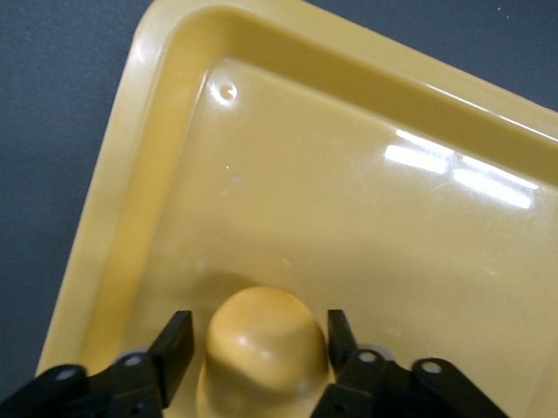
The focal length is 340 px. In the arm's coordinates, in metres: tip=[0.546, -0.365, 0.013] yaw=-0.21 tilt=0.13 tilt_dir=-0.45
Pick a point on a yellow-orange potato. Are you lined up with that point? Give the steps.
Yellow-orange potato: pixel (264, 344)
Where the gripper would land: (260, 340)
Gap right in the image ≈ 0.001 m
Gap up in the image ≈ 0.016 m
Image right, in the arm's axes = (cos(yaw), sin(yaw)) = (cos(-0.21), sin(-0.21)) = (0.978, -0.208)
Image up, in the arm's axes = (-sin(yaw), cos(yaw)) = (0.208, 0.978)
Move = gap right × image right + gap up × image up = 0.001 × (0.978, -0.208) + 0.016 × (0.208, 0.978) = (0.004, 0.015) m
Goal = tip + move = (0.546, -0.365) + (0.004, 0.015) = (0.550, -0.350) m
Length of the move = √(0.004² + 0.015²) = 0.016 m
Lined up (within 0.02 m)? 0.016 < 0.02, so yes
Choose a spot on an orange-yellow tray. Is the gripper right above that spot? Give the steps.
Orange-yellow tray: pixel (366, 244)
Where the gripper would land: (260, 340)
Gap right in the image ≈ 0.061 m
Gap up in the image ≈ 0.042 m
Image right, in the arm's axes = (cos(yaw), sin(yaw)) = (cos(-0.21), sin(-0.21)) = (0.978, -0.208)
Image up, in the arm's axes = (-sin(yaw), cos(yaw)) = (0.208, 0.978)
Move = gap right × image right + gap up × image up = 0.061 × (0.978, -0.208) + 0.042 × (0.208, 0.978) = (0.068, 0.028) m
Goal = tip + move = (0.546, -0.365) + (0.068, 0.028) = (0.614, -0.337) m
Length of the move = √(0.068² + 0.028²) = 0.074 m
Lined up (within 0.02 m)? 0.074 ≥ 0.02, so no
